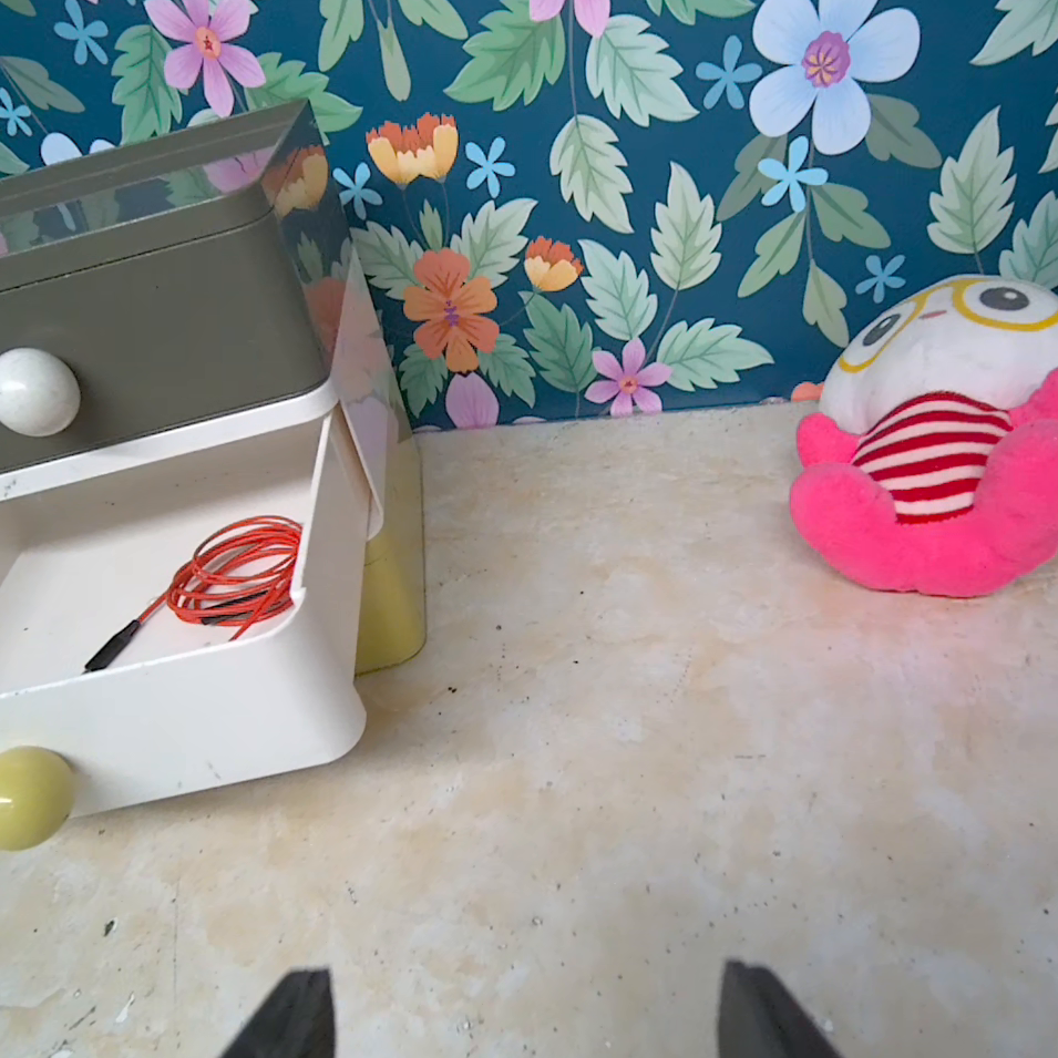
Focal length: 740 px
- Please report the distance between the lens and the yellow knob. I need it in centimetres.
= 22.1
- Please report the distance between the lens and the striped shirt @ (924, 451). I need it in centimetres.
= 33.2
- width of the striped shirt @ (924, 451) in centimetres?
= 5.8
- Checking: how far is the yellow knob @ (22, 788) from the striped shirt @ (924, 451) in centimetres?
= 36.6
